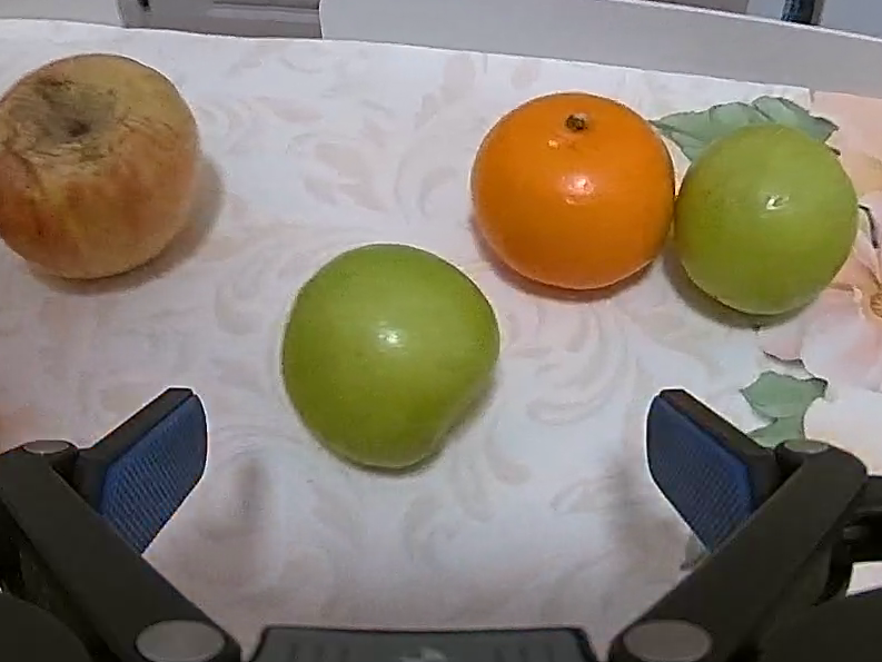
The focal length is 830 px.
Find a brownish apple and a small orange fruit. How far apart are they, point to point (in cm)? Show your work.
Brownish apple: pixel (90, 146), depth ≈ 22.5 cm
Small orange fruit: pixel (573, 181), depth ≈ 22.2 cm
Offset in the image plane ≈ 13.6 cm
Depth offset = 22.5 - 22.2 = 0.3 cm
Distance = sqrt(offset in the image plane^2 + depth offset^2) = sqrt(13.6^2 + 0.3^2) = 13.6 cm
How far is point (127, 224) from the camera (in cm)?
23.0
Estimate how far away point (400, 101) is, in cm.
31.5
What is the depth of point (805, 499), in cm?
7.9
